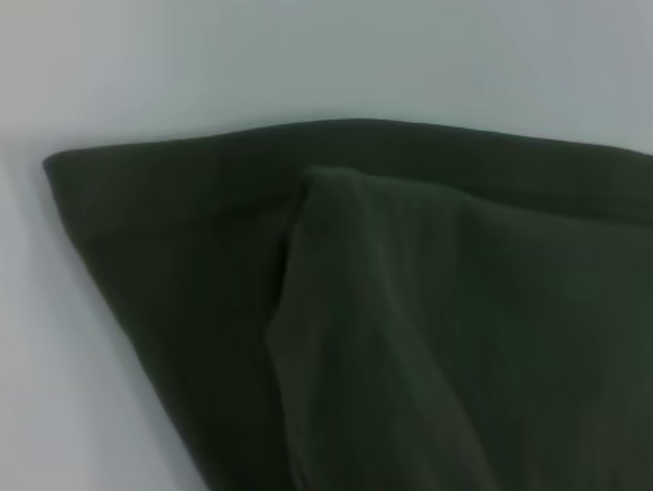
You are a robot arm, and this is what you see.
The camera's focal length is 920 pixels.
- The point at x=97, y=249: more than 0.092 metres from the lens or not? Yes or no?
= Yes.
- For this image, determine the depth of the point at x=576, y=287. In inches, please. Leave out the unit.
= 11.2
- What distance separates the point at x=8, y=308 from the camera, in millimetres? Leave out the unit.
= 190
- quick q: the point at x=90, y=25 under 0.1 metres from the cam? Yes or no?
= No.
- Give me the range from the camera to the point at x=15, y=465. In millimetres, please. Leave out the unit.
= 179
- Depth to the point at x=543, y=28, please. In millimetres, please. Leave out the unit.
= 323
